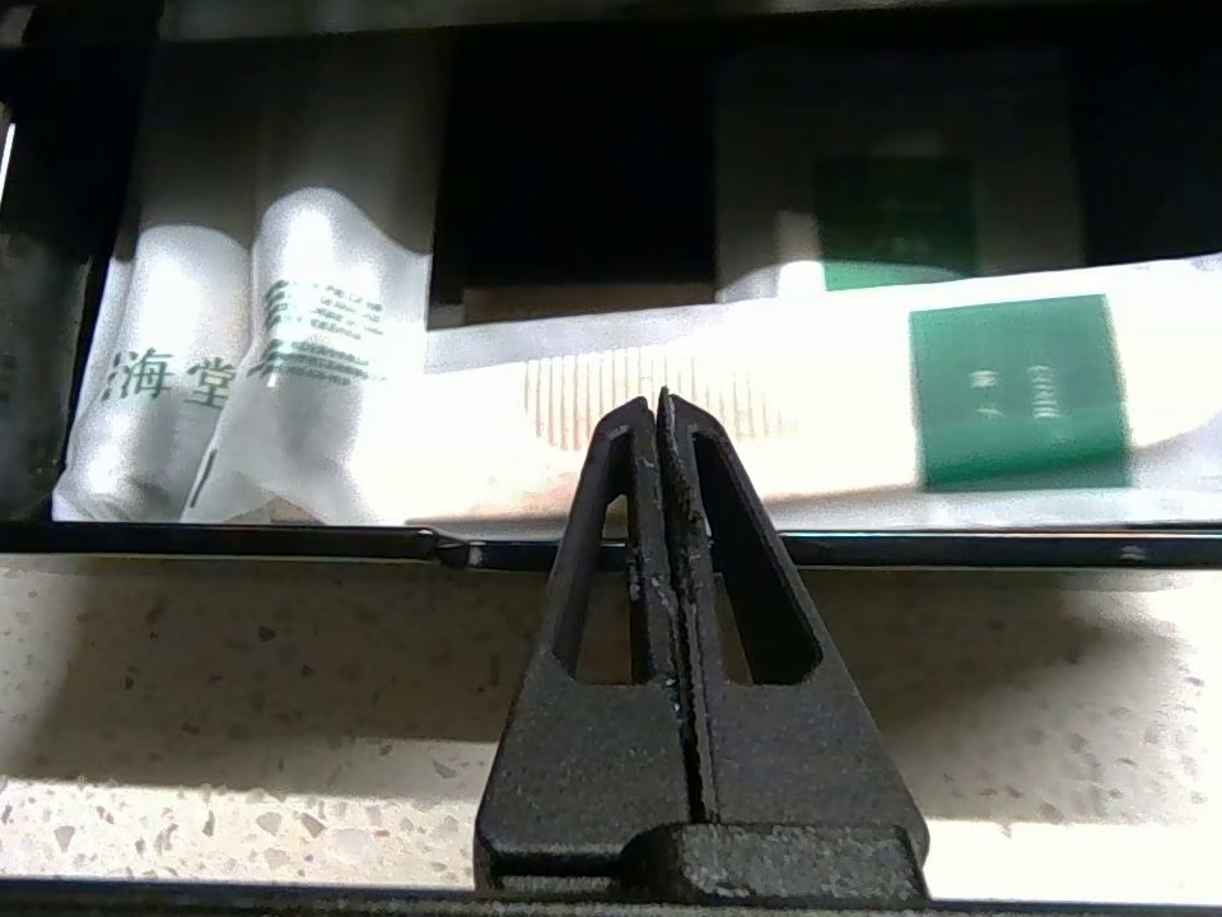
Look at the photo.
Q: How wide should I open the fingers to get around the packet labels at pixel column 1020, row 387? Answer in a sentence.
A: Width-wise, the packet labels at pixel column 1020, row 387 comes in at 0.028 m.
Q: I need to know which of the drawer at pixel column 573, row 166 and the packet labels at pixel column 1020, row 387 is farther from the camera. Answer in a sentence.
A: In this photo, of the drawer at pixel column 573, row 166 and the packet labels at pixel column 1020, row 387, the more distant one is the drawer.
